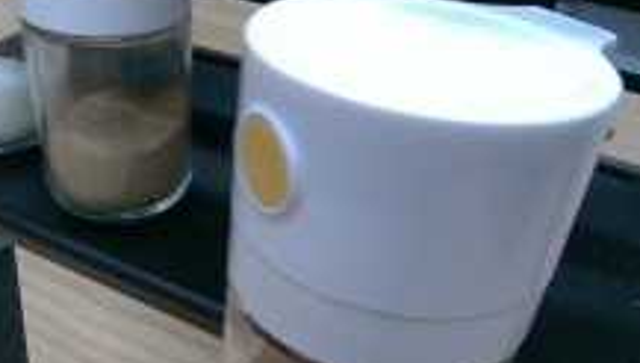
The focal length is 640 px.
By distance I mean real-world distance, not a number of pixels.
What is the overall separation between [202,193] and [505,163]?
207 mm

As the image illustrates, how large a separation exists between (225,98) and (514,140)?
0.288 m

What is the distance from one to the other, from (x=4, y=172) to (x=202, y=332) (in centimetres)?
12.4

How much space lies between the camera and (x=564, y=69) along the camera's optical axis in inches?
4.03

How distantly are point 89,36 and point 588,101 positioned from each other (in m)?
0.161

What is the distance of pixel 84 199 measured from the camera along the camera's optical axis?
0.241 m

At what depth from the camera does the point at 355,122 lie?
86 mm

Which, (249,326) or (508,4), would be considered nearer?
(249,326)

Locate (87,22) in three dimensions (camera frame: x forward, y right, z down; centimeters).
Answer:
(20.0, -7.4, -5.0)

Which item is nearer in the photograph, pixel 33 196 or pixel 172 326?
pixel 172 326

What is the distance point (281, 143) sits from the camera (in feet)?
0.305

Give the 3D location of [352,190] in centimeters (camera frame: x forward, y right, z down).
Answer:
(9.0, 0.4, 0.1)

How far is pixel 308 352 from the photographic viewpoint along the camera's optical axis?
107mm

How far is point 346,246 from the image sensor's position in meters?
0.094

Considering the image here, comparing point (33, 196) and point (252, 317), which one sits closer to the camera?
point (252, 317)

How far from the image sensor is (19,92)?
0.896 feet

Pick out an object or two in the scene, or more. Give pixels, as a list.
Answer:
- glass shaker jar (387, 261)

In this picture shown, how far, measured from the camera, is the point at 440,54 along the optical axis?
0.333ft
